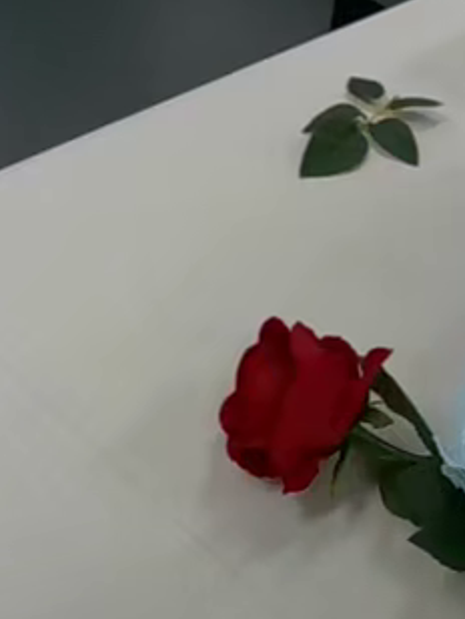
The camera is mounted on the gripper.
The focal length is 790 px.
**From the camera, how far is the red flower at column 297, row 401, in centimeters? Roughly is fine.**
36 centimeters

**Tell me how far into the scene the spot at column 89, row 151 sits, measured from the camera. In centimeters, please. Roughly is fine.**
61 centimeters

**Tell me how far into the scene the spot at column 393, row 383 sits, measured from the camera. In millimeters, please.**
397 millimeters

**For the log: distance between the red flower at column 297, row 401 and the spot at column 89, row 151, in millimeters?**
318 millimeters

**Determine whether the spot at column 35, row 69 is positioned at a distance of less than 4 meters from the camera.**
Yep

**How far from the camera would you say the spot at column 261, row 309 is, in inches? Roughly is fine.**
19 inches

